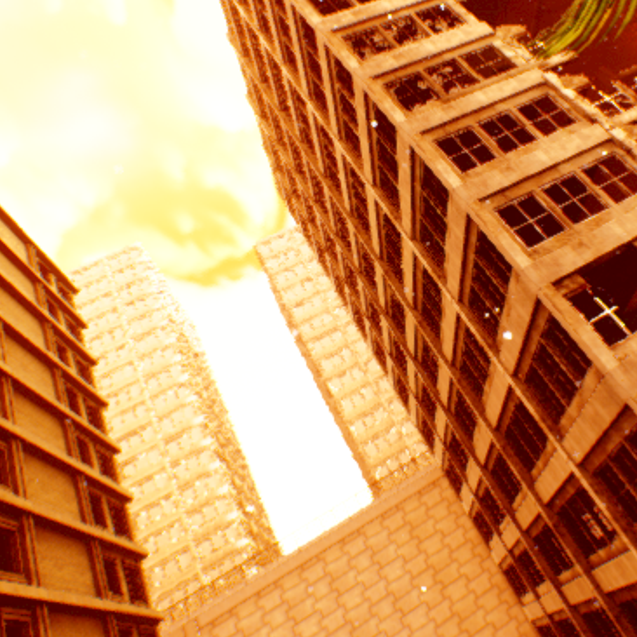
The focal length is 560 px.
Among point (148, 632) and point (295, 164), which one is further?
point (295, 164)

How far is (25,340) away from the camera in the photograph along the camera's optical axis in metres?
29.1

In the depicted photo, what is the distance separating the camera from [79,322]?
38660 millimetres

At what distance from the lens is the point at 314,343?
74279 millimetres

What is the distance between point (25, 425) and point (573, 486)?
2161 cm

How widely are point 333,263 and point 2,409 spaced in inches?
780

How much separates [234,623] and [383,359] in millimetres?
28821

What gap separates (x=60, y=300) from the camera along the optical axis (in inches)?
1433

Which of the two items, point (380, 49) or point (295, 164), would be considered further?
point (295, 164)

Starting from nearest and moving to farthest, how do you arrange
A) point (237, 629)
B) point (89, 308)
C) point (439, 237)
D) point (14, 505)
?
point (439, 237)
point (14, 505)
point (237, 629)
point (89, 308)

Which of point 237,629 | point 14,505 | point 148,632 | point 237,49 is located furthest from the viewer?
point 237,629

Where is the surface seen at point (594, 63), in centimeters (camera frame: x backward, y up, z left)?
(-2532, 1318, -1424)

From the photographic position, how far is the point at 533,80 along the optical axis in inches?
617

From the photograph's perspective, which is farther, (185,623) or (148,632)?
(185,623)

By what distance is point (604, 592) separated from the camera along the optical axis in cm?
1778

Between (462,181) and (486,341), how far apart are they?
17.8ft

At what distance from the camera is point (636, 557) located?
14.0m

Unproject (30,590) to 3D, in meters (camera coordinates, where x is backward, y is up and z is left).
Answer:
(-20.65, -8.20, 8.62)

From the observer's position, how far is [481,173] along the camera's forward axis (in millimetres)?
14334

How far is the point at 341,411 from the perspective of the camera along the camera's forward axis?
227ft

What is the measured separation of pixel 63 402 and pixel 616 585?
25434mm

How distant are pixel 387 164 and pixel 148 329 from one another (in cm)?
6477

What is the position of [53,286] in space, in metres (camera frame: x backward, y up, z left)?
(-37.04, 2.37, 15.54)
